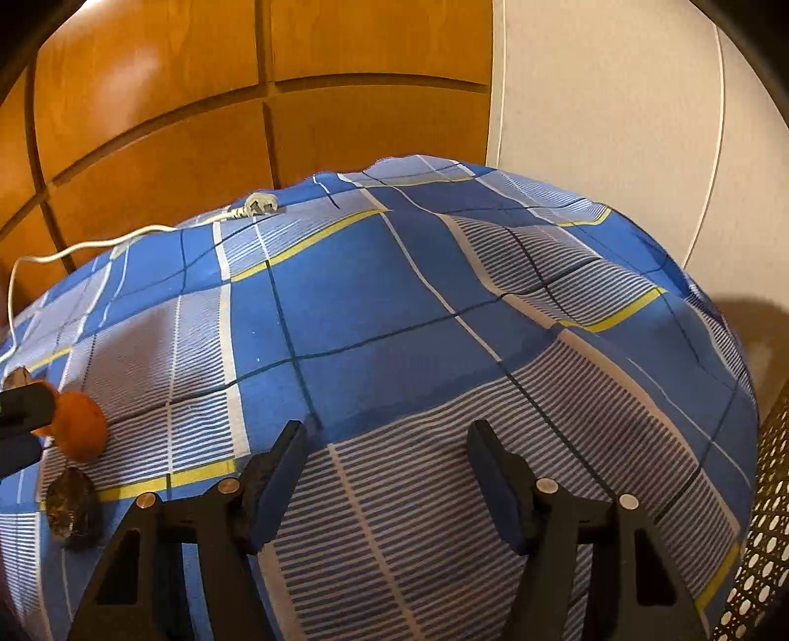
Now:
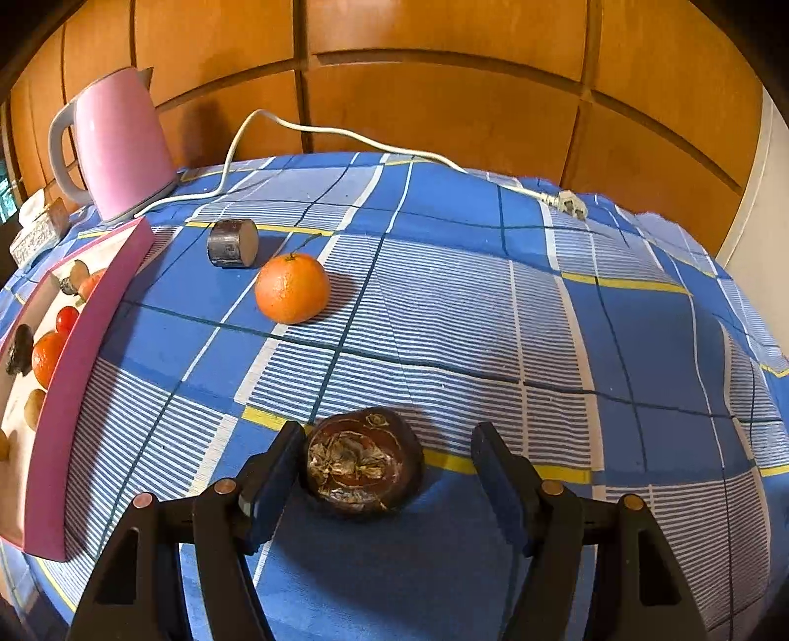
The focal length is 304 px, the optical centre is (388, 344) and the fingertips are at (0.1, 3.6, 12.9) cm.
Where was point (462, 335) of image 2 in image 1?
[133, 386]
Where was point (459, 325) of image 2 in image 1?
[132, 378]
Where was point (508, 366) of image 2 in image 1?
[161, 394]
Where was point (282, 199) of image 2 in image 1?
[47, 333]
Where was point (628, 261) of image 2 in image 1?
[299, 224]
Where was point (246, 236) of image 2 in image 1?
[20, 382]
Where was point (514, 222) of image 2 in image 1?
[194, 257]
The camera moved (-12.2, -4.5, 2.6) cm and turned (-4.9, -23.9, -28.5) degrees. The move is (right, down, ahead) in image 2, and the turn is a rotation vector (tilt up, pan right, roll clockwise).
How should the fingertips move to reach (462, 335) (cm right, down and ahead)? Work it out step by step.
In image 1: (133, 386)
Lens distortion: too large to triangulate
Depth by eye ≈ 16.0 cm
Right of the camera = (x − centre x) × depth / focal length = (462 − 388) × 16.0 / 304 = 3.9 cm
Down from the camera = (y − centre y) × depth / focal length = (335 − 344) × 16.0 / 304 = -0.5 cm
Offset = (right, down, depth) − fingertips = (3.9, -0.5, 16.0) − (0.1, 3.6, 12.9) = (3.8, -4.1, 3.1) cm
Would the fingertips close on that exact spot? no
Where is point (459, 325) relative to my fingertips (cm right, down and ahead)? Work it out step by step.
In image 1: (132, 378)
Lens distortion: too large to triangulate
Depth by eye ≈ 16.6 cm
Right of the camera = (x − centre x) × depth / focal length = (459 − 388) × 16.6 / 304 = 3.9 cm
Down from the camera = (y − centre y) × depth / focal length = (325 − 344) × 16.6 / 304 = -1.0 cm
Offset = (right, down, depth) − fingertips = (3.9, -1.0, 16.6) − (0.1, 3.6, 12.9) = (3.8, -4.6, 3.7) cm
Would the fingertips close on that exact spot? no
